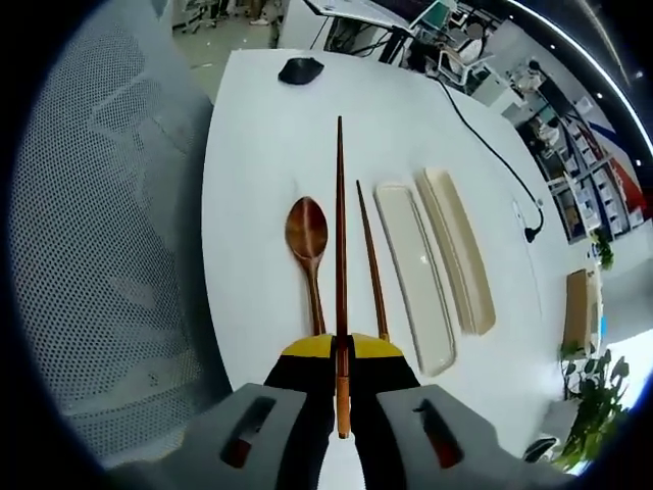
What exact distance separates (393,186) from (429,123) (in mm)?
231

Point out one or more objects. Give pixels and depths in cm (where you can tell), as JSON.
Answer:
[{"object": "black mouse", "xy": [301, 69], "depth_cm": 28.6}, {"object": "wooden spoon", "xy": [309, 245], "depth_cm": 20.0}, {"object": "grey mesh chair", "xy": [101, 265]}, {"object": "white table", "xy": [256, 153], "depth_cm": 23.4}, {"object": "shallow tray", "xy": [414, 267], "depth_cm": 24.2}]

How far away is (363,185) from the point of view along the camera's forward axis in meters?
0.261

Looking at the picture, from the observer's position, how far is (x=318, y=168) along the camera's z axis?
250 mm

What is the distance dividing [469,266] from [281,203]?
0.258 meters

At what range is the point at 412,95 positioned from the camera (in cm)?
40.7

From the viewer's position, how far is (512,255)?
0.324 metres

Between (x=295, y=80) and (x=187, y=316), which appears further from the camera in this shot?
(x=295, y=80)

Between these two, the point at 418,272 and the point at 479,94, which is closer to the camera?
the point at 418,272

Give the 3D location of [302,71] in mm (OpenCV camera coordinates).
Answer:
(-61, -289, 288)

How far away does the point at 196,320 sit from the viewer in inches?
7.57

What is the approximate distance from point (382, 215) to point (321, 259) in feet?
0.305

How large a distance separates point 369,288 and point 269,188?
151 millimetres

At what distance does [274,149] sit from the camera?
243 mm

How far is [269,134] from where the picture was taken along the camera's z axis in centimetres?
24.9

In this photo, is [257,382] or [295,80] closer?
[257,382]

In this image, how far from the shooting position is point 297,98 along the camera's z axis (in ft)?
0.947

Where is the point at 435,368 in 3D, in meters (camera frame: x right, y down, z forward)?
(0.117, 0.155, 0.207)
